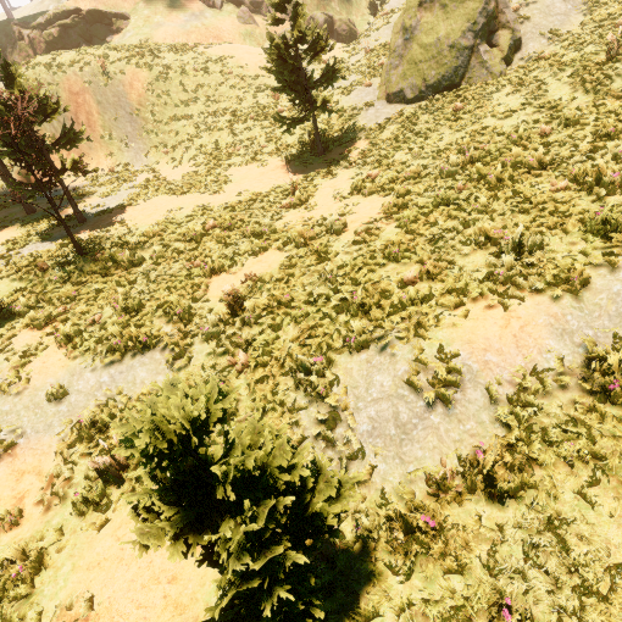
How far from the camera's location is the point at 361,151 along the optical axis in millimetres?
15297

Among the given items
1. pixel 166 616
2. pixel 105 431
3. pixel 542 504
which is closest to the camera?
pixel 542 504

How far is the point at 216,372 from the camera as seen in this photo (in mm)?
8130

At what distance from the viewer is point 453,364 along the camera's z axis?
564cm

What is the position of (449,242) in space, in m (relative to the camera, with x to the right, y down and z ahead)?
(2.86, -1.41, 7.82)

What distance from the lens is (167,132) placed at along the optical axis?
2334 cm

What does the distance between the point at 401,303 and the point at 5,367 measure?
30.0 feet

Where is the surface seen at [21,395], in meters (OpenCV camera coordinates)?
(-6.23, 1.84, 8.94)

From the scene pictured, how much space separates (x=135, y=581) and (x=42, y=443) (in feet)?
13.1

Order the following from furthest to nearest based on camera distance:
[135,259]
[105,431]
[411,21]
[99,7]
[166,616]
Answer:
[99,7]
[411,21]
[135,259]
[105,431]
[166,616]

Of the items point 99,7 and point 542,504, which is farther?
point 99,7

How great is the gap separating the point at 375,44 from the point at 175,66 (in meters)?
12.0

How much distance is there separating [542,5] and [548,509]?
18956 mm

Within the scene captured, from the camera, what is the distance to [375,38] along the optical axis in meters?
23.4

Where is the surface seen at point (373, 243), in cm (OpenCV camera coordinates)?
(152, -160, 918)

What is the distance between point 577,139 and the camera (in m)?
9.35

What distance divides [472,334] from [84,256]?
12095 mm

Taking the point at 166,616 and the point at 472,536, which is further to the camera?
the point at 166,616

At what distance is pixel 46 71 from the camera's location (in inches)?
937

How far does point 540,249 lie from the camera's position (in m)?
6.60

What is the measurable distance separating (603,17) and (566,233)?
1301 centimetres

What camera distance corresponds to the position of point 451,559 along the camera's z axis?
4.34 meters

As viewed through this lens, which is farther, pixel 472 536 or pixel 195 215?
pixel 195 215
